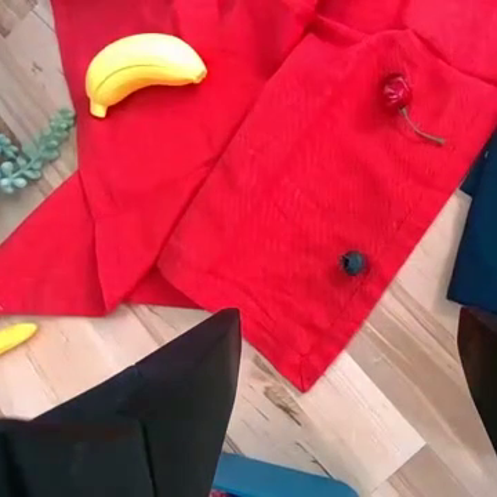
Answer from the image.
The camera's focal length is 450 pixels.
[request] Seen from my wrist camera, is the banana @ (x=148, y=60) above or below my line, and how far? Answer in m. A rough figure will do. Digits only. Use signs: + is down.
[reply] -0.07
